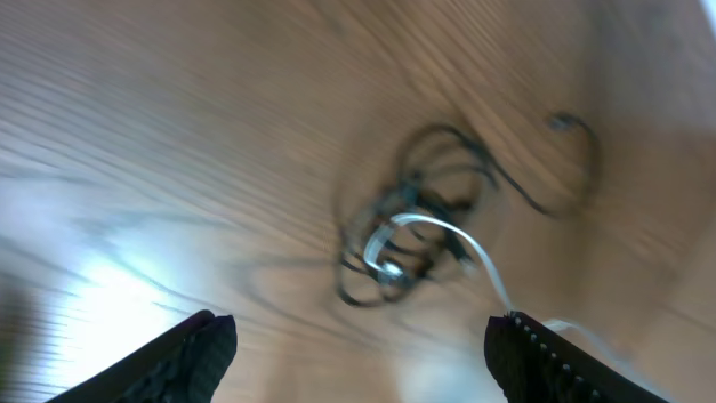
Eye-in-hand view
Can you tell if point (311, 74) is closer to the camera than point (474, 383)? Write 1 for yes and 0 for no.
Answer:
1
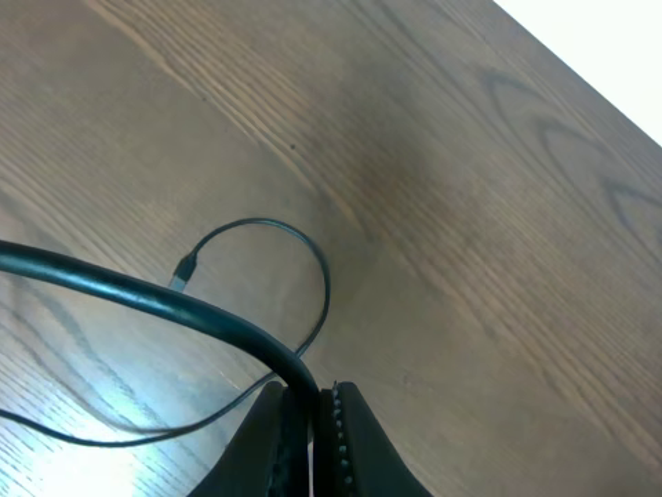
Can you tell if point (255, 468) is closer to the camera than point (108, 84)? Write 1 for yes and 0 for no.
Answer:
1
